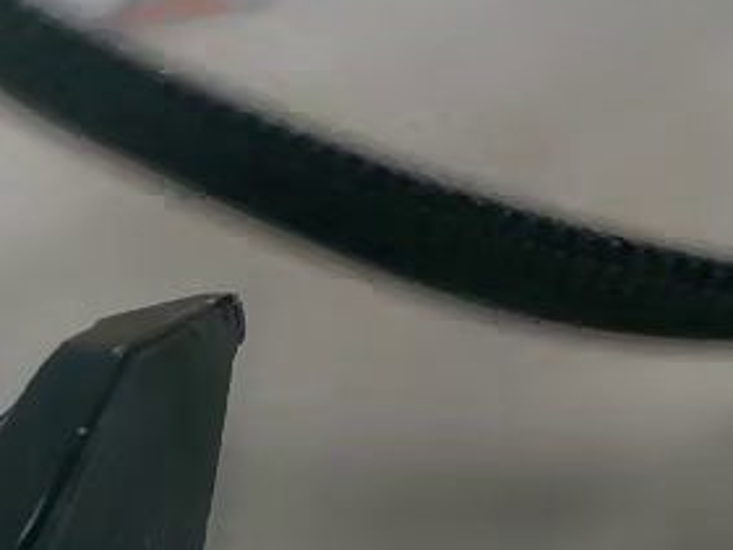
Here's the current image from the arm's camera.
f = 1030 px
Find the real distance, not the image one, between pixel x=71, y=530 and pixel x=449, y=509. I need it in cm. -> They're about 3.9 cm apart.
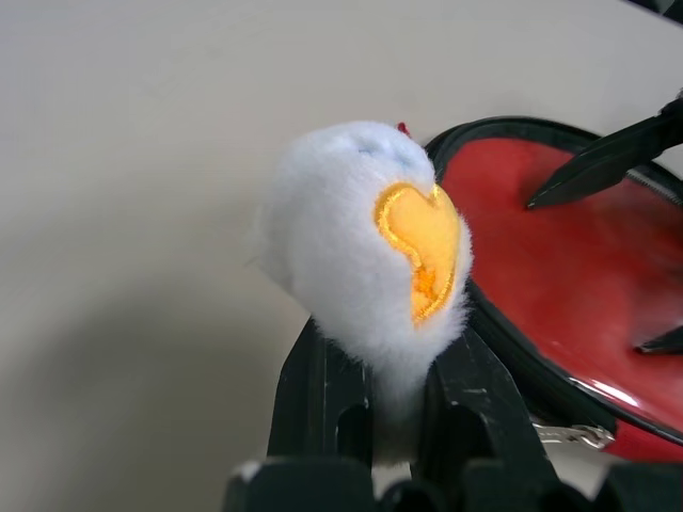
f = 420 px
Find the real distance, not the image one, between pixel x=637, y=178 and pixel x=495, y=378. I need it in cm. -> They're about 23.0 cm apart.
